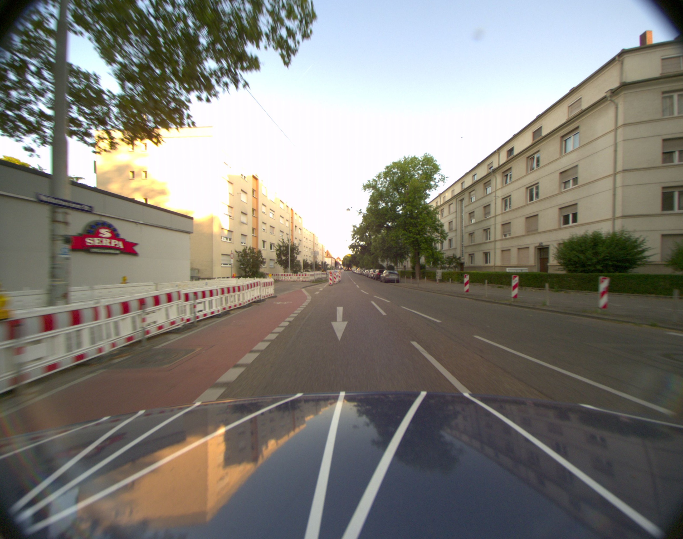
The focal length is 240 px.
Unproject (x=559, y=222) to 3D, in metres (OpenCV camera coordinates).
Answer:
(18.46, -4.23, 20.41)

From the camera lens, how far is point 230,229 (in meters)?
26.9

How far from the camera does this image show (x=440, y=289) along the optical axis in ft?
60.7

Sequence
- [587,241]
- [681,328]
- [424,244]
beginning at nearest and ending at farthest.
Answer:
[681,328] → [587,241] → [424,244]

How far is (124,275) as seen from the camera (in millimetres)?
9717

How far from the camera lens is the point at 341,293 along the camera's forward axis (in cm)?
1719

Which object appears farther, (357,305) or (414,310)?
(357,305)

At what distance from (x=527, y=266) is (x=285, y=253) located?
95.8ft

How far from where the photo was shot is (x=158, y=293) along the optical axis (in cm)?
882

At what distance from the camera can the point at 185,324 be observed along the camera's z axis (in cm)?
682

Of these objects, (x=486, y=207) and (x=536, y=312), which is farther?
(x=486, y=207)

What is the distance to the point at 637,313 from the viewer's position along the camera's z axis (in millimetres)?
8172

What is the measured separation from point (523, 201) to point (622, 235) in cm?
1227

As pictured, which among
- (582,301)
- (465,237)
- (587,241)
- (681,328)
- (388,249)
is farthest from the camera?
(388,249)

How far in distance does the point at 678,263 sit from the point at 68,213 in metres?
23.0

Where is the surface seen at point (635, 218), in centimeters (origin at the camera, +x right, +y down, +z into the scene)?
(1893, -348, 1549)

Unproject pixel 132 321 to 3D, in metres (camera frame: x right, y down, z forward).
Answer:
(-4.49, 1.06, 5.12)

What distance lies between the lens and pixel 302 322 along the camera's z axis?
7844mm

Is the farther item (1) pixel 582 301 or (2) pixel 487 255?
(2) pixel 487 255

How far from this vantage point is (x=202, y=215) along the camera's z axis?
23.8m

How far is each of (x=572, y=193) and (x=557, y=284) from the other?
10.3m

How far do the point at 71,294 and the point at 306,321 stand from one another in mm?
6110

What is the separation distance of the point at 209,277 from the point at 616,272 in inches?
1235
